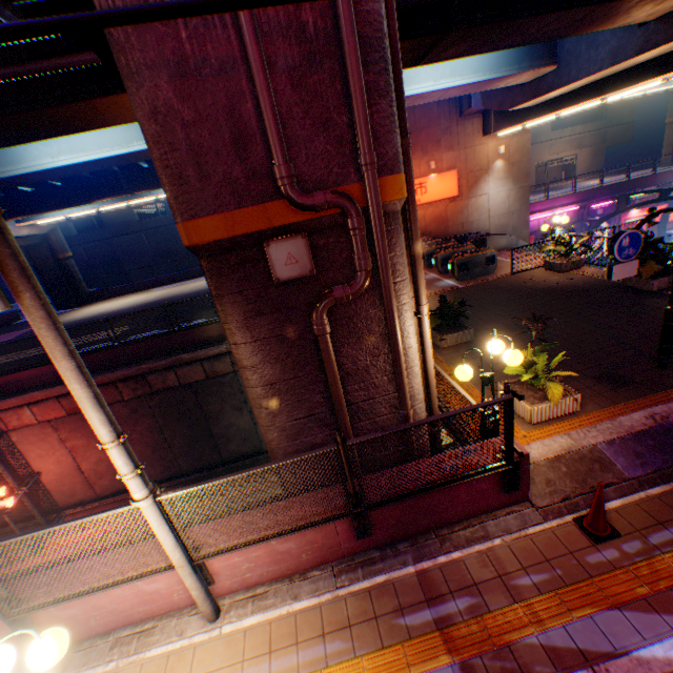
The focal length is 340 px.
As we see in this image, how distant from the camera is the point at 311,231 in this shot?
479 cm

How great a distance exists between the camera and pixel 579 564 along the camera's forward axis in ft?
14.5

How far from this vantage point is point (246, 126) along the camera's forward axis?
4168mm

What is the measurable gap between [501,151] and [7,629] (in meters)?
27.1

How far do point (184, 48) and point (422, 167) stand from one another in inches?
789

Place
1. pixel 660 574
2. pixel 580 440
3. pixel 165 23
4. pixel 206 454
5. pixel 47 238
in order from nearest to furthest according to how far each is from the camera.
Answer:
pixel 165 23, pixel 660 574, pixel 580 440, pixel 206 454, pixel 47 238

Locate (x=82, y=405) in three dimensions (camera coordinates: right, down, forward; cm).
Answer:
(-248, 67, 328)

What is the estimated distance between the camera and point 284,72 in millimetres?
4039

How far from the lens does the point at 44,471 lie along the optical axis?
15203mm

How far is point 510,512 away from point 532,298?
929cm

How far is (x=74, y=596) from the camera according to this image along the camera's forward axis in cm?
424

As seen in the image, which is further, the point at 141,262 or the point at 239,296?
the point at 141,262

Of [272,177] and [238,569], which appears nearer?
[272,177]

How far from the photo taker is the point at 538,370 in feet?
22.5

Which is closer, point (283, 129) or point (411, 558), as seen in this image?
point (283, 129)

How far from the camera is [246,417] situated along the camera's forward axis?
16.0 meters

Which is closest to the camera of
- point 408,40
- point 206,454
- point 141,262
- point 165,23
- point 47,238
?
point 165,23

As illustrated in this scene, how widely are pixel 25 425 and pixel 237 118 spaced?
55.7ft

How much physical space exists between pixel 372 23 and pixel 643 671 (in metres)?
7.70

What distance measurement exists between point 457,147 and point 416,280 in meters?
19.7

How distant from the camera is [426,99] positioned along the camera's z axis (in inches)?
551

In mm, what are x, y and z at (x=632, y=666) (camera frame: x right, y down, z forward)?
(3062, 3410, 3480)

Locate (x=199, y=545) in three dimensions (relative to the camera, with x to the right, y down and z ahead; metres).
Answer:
(-1.89, 2.87, 4.63)
